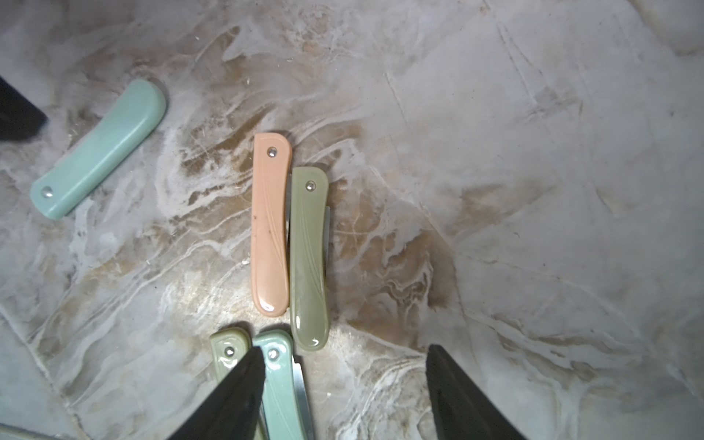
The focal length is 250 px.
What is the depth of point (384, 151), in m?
0.149
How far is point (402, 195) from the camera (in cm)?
14.9
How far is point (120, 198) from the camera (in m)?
0.153
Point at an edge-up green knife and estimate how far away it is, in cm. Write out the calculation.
Location: (79, 171)
Opposite edges: (85, 136), (116, 166)
Apparent size = sqrt((116 - 85)^2 + (166 - 136)^2) = 43 px
Actual size: about 2.6 cm
Distance = focal length * actual size / apparent size = 250 * 2.6 / 43 = 15.1 cm
